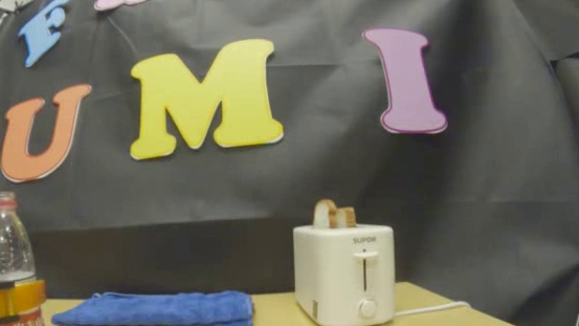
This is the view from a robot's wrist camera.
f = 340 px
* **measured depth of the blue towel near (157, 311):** 0.452 m
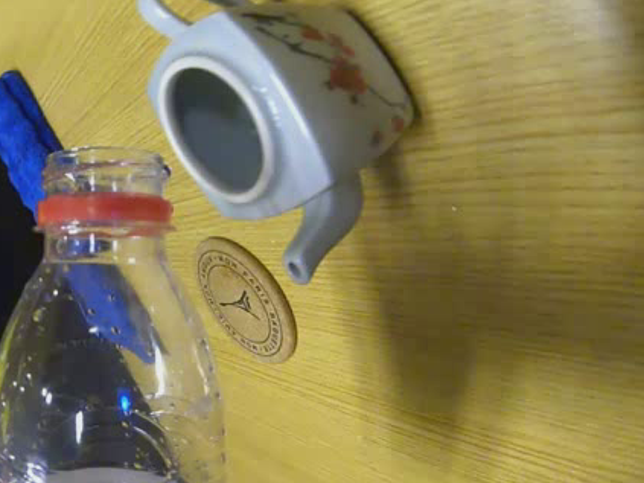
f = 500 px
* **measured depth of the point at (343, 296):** 0.242 m
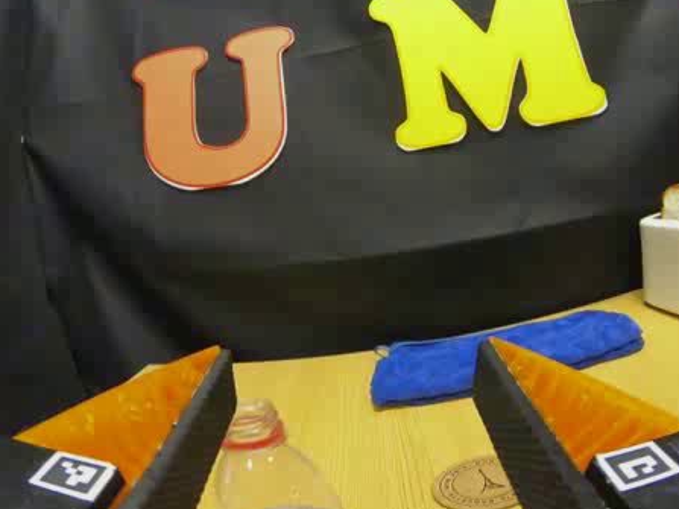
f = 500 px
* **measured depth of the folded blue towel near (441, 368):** 0.588 m
